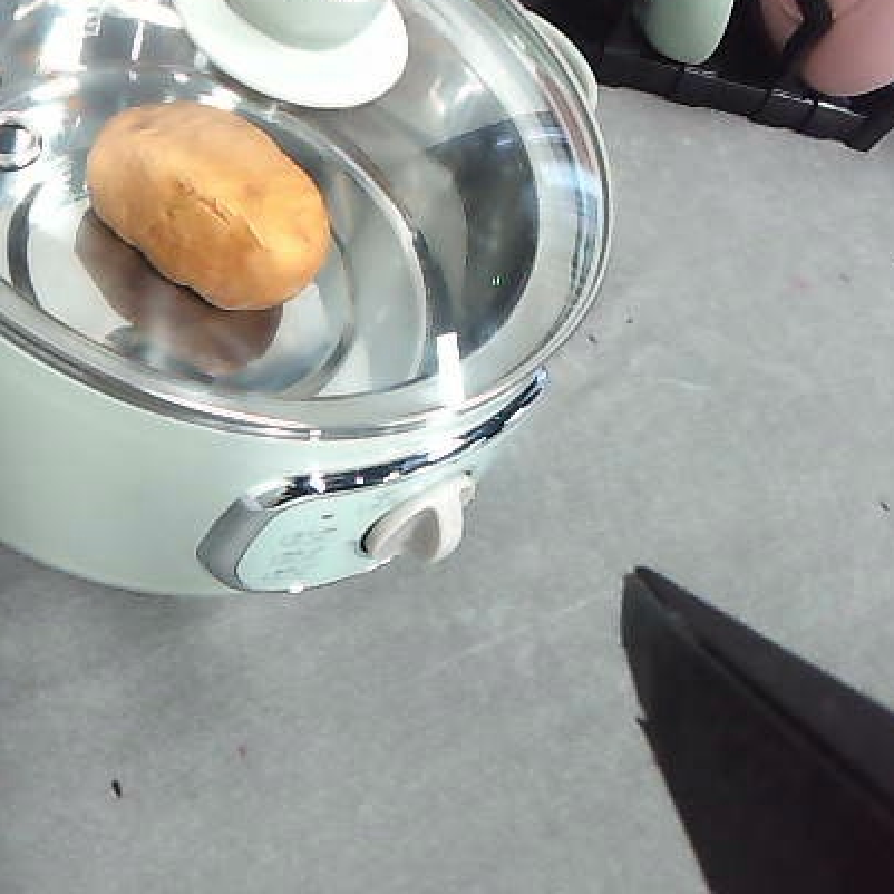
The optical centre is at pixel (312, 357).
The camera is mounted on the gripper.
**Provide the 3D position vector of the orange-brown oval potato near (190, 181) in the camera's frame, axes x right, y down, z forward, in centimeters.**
[-4.1, -5.9, 34.2]

